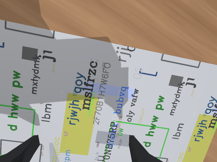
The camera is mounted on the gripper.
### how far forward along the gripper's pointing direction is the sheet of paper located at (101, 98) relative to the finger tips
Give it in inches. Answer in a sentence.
Moving straight along its axis, the tool tip reaches the level of the sheet of paper located at (101, 98) after 0.9in.

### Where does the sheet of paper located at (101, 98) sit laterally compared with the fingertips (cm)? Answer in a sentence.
To be in line with the sheet of paper located at (101, 98), the fingertips should slide 1.6cm to the right.

